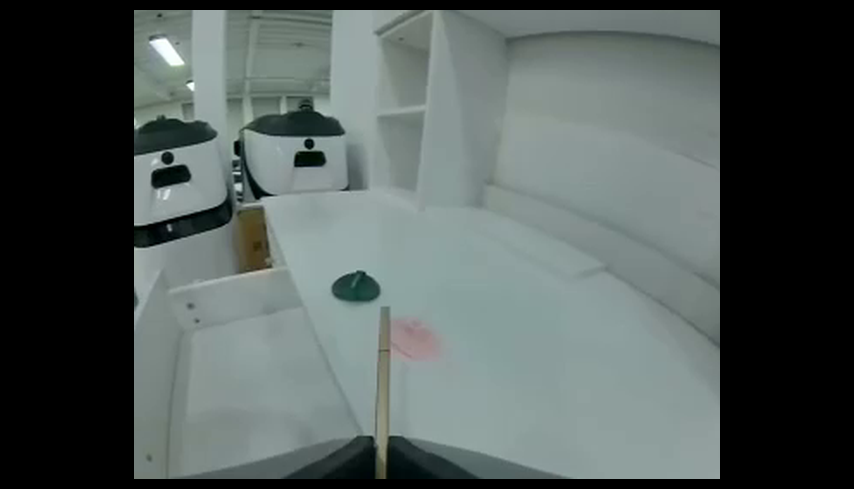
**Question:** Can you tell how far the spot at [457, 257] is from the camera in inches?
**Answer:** Its depth is about 16.7 inches.

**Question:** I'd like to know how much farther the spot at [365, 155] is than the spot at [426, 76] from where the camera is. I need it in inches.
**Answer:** Roughly 24.0 inches.

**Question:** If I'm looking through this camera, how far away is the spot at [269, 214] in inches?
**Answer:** Roughly 21.3 inches.

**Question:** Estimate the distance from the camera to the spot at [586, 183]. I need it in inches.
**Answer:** Around 22.6 inches.

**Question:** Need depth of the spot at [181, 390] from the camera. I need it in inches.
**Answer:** Close to 8.4 inches.

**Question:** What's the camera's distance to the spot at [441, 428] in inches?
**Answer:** Approximately 5.8 inches.

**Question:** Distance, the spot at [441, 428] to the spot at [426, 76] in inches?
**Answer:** They're about 38.5 inches apart.

